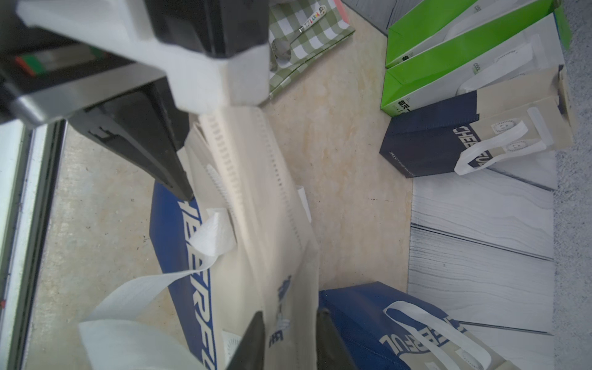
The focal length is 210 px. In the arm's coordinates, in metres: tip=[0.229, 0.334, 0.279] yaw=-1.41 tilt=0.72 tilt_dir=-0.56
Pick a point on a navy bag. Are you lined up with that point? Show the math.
Navy bag: at (387, 341)
Going straight down, the gripper lands at: (209, 238)
Error right in the picture ≈ 0.210 m
Error up in the picture ≈ -0.122 m
Picture right, in the arm's axes = (cos(yaw), sin(yaw)) = (cos(-1.41), sin(-1.41)) = (0.160, -0.987)
Picture up, in the arm's axes = (-sin(yaw), cos(yaw)) = (0.987, 0.160)
Move = error right × picture right + error up × picture up = 0.210 × (0.160, -0.987) + (-0.122) × (0.987, 0.160) = (-0.087, -0.227) m
Target = tip + move = (0.229, 0.334) + (-0.087, -0.227) = (0.142, 0.107) m
Distance to move = √((-0.087)² + (-0.227)²) = 0.243 m
Lined up (within 0.02 m)? 0.243 ≥ 0.02, so no
